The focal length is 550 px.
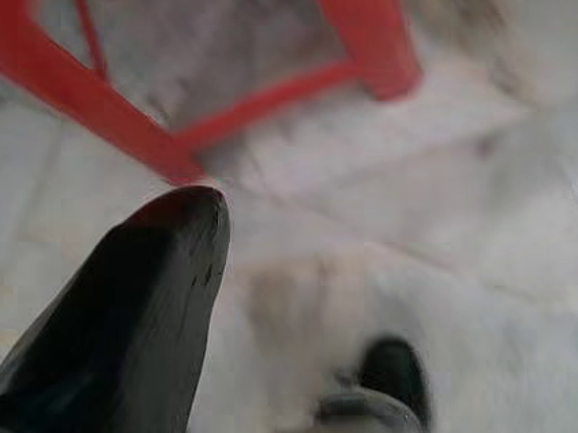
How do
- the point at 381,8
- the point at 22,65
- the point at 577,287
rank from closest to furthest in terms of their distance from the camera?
the point at 22,65 < the point at 381,8 < the point at 577,287

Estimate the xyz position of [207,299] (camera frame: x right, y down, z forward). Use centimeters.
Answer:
(-1.4, 1.4, 9.7)

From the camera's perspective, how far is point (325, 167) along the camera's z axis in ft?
2.141

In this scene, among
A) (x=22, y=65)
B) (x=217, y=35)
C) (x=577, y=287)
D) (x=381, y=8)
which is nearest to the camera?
(x=22, y=65)

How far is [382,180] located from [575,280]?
9.30 inches

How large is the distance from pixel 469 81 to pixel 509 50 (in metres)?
0.060

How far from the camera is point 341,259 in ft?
2.107

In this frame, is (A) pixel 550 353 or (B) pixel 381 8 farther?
(A) pixel 550 353

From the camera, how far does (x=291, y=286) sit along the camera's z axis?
2.145ft

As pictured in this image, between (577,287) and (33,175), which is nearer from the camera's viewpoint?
(577,287)

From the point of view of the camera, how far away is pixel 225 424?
662 millimetres

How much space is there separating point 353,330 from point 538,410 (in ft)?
0.692

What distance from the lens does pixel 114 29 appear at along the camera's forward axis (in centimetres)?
78.2

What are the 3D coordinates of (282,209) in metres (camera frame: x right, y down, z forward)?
(-0.007, -0.010, 0.662)

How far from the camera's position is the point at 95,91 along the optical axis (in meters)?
0.418

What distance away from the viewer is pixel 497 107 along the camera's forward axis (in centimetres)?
61.2

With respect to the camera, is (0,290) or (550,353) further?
(0,290)

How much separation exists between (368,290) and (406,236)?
0.248 feet

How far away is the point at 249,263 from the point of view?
66.7 centimetres

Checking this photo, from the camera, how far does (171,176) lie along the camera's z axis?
2.105 ft

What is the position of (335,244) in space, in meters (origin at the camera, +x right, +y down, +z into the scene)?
(0.055, 0.032, 0.645)

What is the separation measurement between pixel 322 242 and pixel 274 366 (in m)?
0.153

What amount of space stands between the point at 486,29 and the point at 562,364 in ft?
1.268
